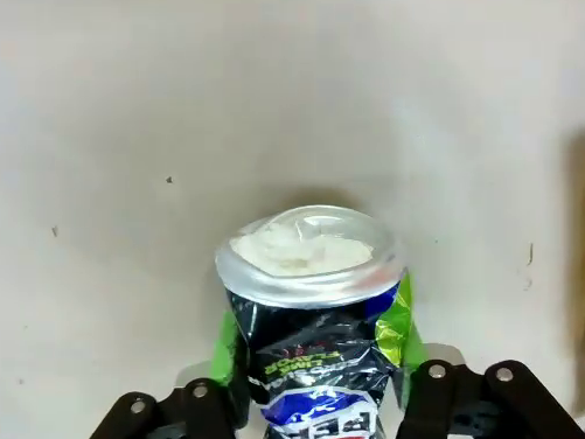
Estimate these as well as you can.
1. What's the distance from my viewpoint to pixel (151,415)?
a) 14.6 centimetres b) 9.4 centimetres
b
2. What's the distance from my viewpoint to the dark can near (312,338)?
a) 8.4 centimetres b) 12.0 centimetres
b
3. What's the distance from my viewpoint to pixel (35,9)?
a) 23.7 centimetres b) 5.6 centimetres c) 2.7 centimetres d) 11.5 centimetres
d
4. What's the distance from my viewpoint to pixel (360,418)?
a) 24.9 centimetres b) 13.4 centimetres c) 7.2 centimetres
b
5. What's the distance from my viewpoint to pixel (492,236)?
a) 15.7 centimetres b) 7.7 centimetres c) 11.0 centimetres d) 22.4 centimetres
a
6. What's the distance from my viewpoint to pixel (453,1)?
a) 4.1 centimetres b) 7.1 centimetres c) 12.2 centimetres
c
